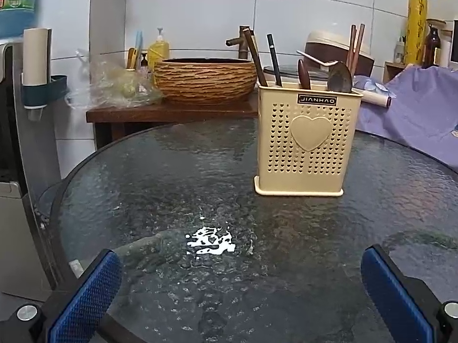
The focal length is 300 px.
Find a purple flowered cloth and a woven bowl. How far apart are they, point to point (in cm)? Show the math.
Purple flowered cloth: at (444, 104), depth ≈ 90.2 cm
Woven bowl: at (192, 80), depth ≈ 92.1 cm
Gap in the image plane ≈ 90.0 cm
Depth gap = 92.1 - 90.2 = 1.9 cm
Straight-line distance = √(gap in the image plane² + depth gap²) = √(90.0² + 1.9²) = 90.0 cm
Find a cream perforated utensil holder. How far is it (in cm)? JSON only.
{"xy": [306, 128], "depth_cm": 39.3}
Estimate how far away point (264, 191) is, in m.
0.433
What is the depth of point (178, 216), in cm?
37.3
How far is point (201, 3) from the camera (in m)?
1.201
